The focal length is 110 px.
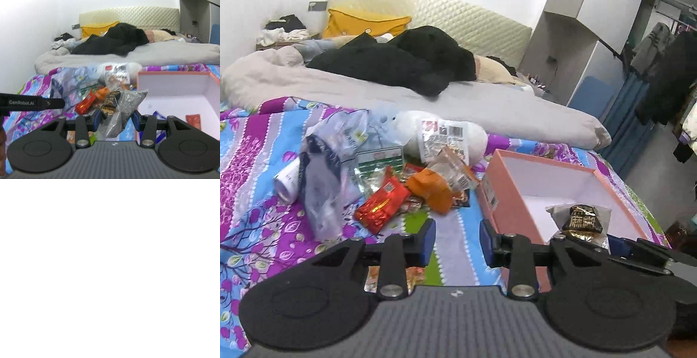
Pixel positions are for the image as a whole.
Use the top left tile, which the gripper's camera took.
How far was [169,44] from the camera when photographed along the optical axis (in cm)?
80.0

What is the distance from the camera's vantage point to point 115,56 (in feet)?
2.49

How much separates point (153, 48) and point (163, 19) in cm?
122.8

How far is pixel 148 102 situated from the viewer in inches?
16.45

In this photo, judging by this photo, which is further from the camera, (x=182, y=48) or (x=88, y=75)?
(x=182, y=48)

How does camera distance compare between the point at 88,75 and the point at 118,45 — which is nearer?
the point at 88,75

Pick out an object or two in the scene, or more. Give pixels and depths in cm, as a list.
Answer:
- pink box [173,73]: 36.7 cm
- silver snack packet [123,109]: 12.1 cm

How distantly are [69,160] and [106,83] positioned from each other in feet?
1.41

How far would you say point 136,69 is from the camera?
1.565 feet

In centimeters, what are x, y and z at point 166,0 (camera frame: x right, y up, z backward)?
(98.1, 158.5, -130.4)

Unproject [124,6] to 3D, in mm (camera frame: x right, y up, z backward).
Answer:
(226, 1440, -1522)

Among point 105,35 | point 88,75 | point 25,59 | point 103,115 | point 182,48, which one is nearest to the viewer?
point 103,115

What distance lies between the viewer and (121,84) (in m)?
0.41

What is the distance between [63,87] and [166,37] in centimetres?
112.3

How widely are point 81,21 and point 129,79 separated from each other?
1798 millimetres

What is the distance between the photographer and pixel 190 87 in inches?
14.85

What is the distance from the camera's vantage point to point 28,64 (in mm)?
1251

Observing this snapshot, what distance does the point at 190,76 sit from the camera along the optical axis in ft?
1.17
